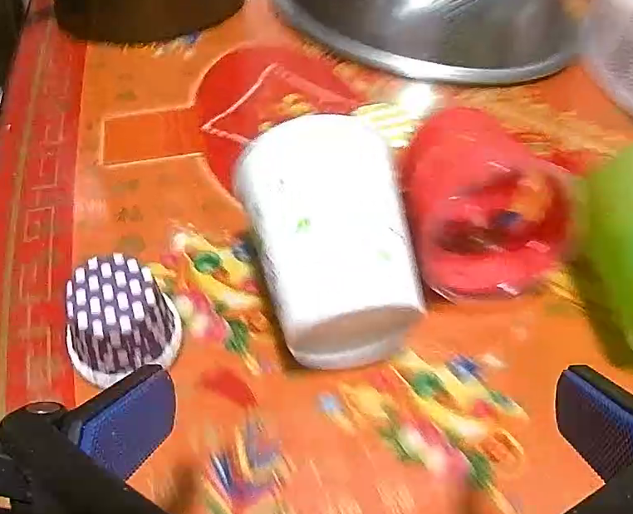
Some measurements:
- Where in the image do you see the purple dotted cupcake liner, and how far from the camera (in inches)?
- 120,315, 9 in
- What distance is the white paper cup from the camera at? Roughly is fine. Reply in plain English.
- Roughly 9 in.
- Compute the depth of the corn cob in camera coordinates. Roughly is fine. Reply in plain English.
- I don't see a corn cob.
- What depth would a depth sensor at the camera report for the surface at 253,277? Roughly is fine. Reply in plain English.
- I'd say 11 in.
